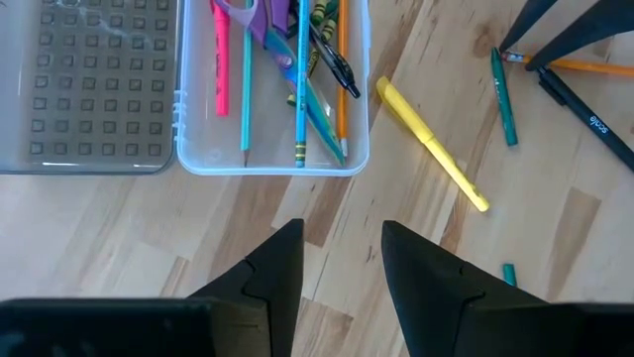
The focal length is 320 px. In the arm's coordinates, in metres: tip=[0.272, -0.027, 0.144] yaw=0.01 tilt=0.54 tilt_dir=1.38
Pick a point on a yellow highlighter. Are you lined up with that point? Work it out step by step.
Yellow highlighter: pixel (392, 98)
Where the gripper would land: (312, 238)
Error right in the picture ≈ 0.064 m
Error up in the picture ≈ 0.109 m
Picture right, in the arm's axes = (cos(yaw), sin(yaw)) = (cos(0.01), sin(0.01)) = (1.000, 0.010)
Picture up, in the arm's axes = (-sin(yaw), cos(yaw)) = (-0.010, 1.000)
Move = error right × picture right + error up × picture up = 0.064 × (1.000, 0.010) + 0.109 × (-0.010, 1.000) = (0.063, 0.110) m
New position = tip + move = (0.272, -0.027) + (0.063, 0.110) = (0.335, 0.083) m
Length of the move = √(0.063² + 0.110²) = 0.127 m
Lined up (within 0.02 m)? 0.127 ≥ 0.02, so no
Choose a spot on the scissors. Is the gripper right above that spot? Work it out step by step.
Scissors: pixel (252, 16)
Where the gripper would land: (312, 238)
Error right in the picture ≈ -0.048 m
Error up in the picture ≈ 0.164 m
Picture right, in the arm's axes = (cos(yaw), sin(yaw)) = (cos(0.01), sin(0.01)) = (1.000, 0.010)
Picture up, in the arm's axes = (-sin(yaw), cos(yaw)) = (-0.010, 1.000)
Move = error right × picture right + error up × picture up = -0.048 × (1.000, 0.010) + 0.164 × (-0.010, 1.000) = (-0.050, 0.164) m
New position = tip + move = (0.272, -0.027) + (-0.050, 0.164) = (0.222, 0.137) m
Length of the move = √((-0.050)² + 0.164²) = 0.171 m
Lined up (within 0.02 m)? 0.171 ≥ 0.02, so no
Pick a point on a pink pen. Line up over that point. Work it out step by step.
Pink pen: pixel (221, 16)
Where the gripper would land: (312, 238)
Error right in the picture ≈ -0.073 m
Error up in the picture ≈ 0.174 m
Picture right, in the arm's axes = (cos(yaw), sin(yaw)) = (cos(0.01), sin(0.01)) = (1.000, 0.010)
Picture up, in the arm's axes = (-sin(yaw), cos(yaw)) = (-0.010, 1.000)
Move = error right × picture right + error up × picture up = -0.073 × (1.000, 0.010) + 0.174 × (-0.010, 1.000) = (-0.075, 0.173) m
New position = tip + move = (0.272, -0.027) + (-0.075, 0.173) = (0.197, 0.146) m
Length of the move = √((-0.075)² + 0.173²) = 0.189 m
Lined up before the move (within 0.02 m)? 0.189 ≥ 0.02, so no
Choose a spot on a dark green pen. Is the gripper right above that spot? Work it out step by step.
Dark green pen: pixel (496, 59)
Where the gripper would land: (312, 238)
Error right in the picture ≈ 0.162 m
Error up in the picture ≈ 0.152 m
Picture right, in the arm's axes = (cos(yaw), sin(yaw)) = (cos(0.01), sin(0.01)) = (1.000, 0.010)
Picture up, in the arm's axes = (-sin(yaw), cos(yaw)) = (-0.010, 1.000)
Move = error right × picture right + error up × picture up = 0.162 × (1.000, 0.010) + 0.152 × (-0.010, 1.000) = (0.160, 0.154) m
New position = tip + move = (0.272, -0.027) + (0.160, 0.154) = (0.432, 0.127) m
Length of the move = √(0.160² + 0.154²) = 0.222 m
Lined up (within 0.02 m)? 0.222 ≥ 0.02, so no
